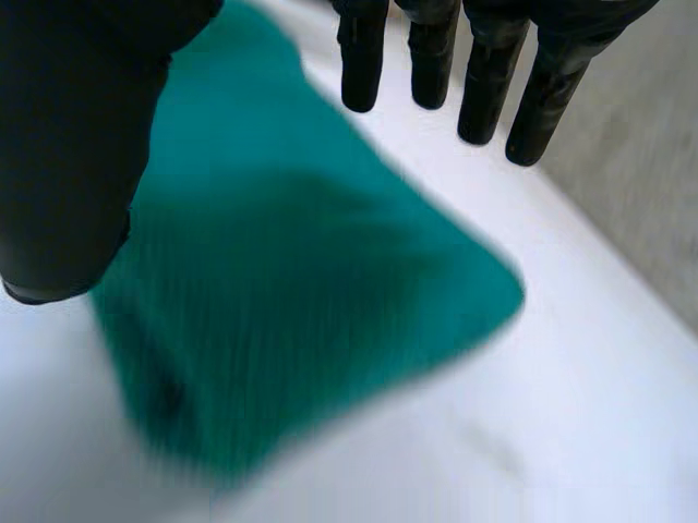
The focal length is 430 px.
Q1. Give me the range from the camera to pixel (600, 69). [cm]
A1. 59.2 centimeters

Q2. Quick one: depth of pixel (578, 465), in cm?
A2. 22.6 centimeters

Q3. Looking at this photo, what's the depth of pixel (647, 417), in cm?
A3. 31.0 centimeters

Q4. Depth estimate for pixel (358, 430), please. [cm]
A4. 16.4 centimeters

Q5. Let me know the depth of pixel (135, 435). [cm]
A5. 12.0 centimeters

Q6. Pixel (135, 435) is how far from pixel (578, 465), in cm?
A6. 22.0 centimeters

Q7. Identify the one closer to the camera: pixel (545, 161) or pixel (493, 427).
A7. Pixel (493, 427)

